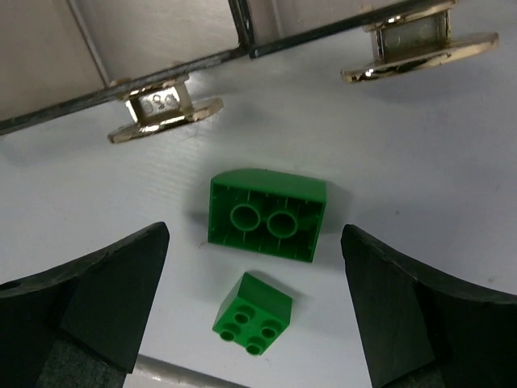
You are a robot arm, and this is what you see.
[request] how much distance between gripper fingers and the smaller dark green brick seen at 253,313
[A] 0.08m
[B] 0.05m
[C] 0.14m
[D] 0.24m
[reply] B
[request] What is the separation between the fingertips and the upside-down dark green brick seen at 267,213, in meters? No need to be exact.
[reply] 0.02m.
